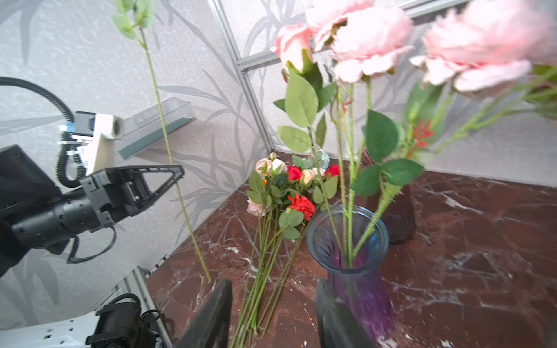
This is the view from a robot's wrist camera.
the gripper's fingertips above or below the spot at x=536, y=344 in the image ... above
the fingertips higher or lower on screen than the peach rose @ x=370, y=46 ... lower
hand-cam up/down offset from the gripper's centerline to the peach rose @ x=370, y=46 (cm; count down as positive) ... -10.6
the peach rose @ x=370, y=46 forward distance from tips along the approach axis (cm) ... 15.0
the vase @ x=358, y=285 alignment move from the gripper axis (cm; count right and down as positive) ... 11.9, 15.3
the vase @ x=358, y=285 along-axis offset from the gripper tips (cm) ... 10.8
